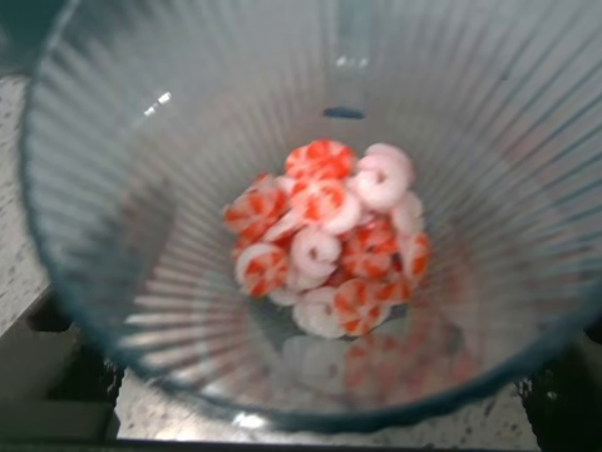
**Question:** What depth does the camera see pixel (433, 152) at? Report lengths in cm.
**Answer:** 14.6 cm

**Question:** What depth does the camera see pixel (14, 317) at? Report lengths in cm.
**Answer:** 16.0 cm

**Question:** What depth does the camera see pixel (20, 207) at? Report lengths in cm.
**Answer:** 17.3 cm

